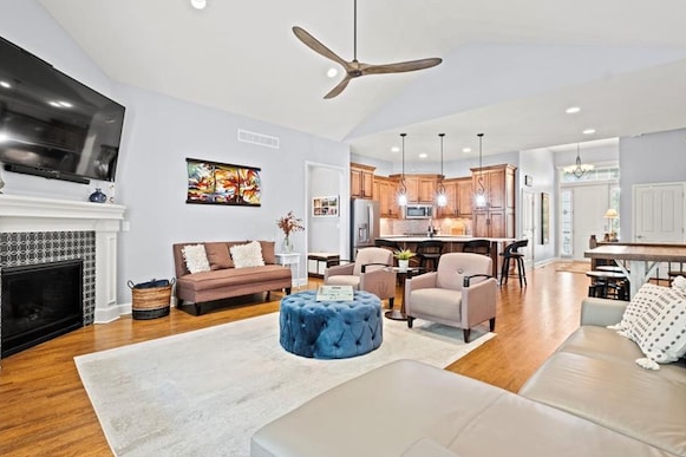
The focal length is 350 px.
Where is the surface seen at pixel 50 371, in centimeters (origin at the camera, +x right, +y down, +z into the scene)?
(-238, 116, 294)

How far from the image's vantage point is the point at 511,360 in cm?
315

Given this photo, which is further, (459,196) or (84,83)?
(459,196)

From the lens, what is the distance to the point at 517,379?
9.09 feet

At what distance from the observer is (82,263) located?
4.16 metres

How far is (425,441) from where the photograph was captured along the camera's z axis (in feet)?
3.37

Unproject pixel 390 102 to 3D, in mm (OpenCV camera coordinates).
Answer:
(863, -2295, 6387)

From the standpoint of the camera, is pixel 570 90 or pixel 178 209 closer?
pixel 570 90

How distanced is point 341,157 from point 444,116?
2550 millimetres

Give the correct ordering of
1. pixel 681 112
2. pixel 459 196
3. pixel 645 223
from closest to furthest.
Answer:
pixel 681 112 → pixel 645 223 → pixel 459 196

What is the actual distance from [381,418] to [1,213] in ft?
11.5

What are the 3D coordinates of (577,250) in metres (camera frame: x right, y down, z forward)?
(7.33, 0.69, 10.96)

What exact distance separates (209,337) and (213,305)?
5.12ft

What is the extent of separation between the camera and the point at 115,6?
3638 millimetres

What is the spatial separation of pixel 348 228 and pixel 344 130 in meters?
2.06

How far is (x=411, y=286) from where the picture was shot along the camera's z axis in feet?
13.4

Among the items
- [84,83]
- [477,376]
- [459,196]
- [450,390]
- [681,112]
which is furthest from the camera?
[459,196]

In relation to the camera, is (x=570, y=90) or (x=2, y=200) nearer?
(x=2, y=200)

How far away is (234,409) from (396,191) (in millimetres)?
7932

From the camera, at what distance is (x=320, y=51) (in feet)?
9.82

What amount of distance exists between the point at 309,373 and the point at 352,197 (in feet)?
18.6

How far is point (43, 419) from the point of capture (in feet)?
7.30

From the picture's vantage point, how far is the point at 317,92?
5643 mm
